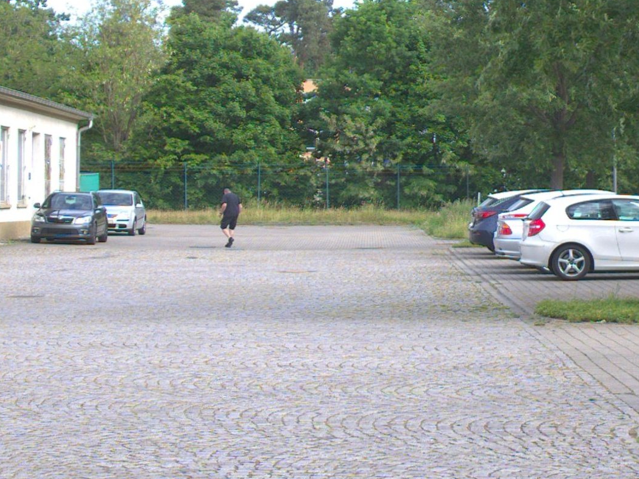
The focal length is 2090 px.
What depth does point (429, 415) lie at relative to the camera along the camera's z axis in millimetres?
13722

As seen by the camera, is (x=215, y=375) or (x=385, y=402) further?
(x=215, y=375)

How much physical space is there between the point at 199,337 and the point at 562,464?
32.8ft

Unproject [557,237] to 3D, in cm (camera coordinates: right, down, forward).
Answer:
(391, -3, 3420)

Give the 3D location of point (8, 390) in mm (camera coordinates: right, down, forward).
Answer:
(-2329, 1127, 15779)

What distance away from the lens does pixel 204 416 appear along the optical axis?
13.8 m

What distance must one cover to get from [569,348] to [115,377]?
15.1 ft

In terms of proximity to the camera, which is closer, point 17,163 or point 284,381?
point 284,381

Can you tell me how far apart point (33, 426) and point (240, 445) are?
163cm

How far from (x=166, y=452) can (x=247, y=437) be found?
837 millimetres

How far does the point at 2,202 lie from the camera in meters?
56.9

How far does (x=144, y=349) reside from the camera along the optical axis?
19.4 m

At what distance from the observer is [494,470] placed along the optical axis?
11115 mm

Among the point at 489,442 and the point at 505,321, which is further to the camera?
the point at 505,321

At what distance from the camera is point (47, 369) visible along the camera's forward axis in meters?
17.5

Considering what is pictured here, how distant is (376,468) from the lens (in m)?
11.4

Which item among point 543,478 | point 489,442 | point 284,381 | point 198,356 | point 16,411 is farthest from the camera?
point 198,356

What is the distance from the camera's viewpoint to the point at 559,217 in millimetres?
34168

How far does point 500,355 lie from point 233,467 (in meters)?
7.59

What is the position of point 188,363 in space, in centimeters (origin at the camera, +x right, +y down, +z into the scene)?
(-112, 106, 1800)

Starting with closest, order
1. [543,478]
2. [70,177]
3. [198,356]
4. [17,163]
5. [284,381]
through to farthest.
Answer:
[543,478] < [284,381] < [198,356] < [17,163] < [70,177]

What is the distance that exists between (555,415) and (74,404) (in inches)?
135

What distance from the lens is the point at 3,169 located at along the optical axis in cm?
5683
